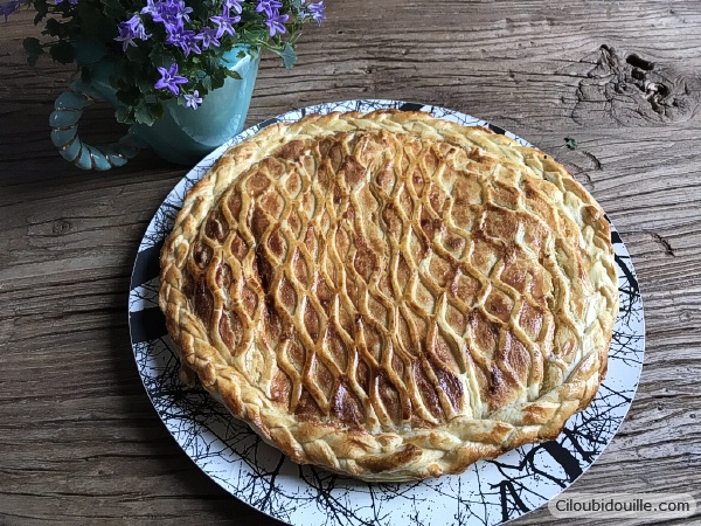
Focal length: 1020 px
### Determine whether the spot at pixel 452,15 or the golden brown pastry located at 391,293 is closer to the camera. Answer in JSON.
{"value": "golden brown pastry located at 391,293"}

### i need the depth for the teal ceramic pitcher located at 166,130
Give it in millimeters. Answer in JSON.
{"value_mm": 733}

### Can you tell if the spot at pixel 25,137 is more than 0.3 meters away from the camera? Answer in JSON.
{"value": true}

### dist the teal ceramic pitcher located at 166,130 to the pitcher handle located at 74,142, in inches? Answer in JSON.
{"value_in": 2.6}

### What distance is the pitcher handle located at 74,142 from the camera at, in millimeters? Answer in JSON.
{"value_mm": 723}

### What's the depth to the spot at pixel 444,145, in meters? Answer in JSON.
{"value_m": 0.725}

